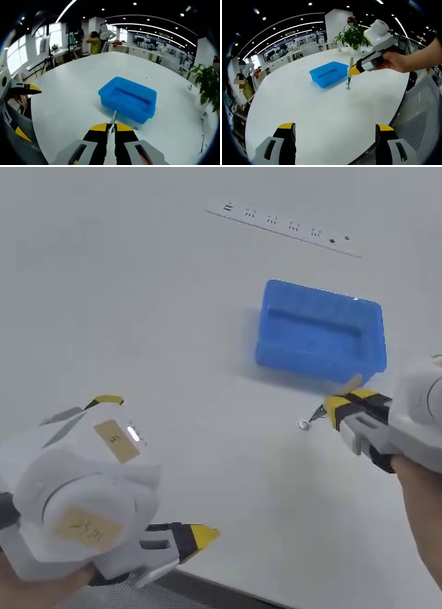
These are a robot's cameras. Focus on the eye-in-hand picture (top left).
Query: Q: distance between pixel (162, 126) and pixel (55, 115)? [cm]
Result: That's roughly 35.1 cm.
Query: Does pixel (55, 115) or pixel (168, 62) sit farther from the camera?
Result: Probably pixel (168, 62).
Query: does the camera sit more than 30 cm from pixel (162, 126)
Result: no
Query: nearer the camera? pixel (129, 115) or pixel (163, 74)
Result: Pixel (129, 115) is closest.
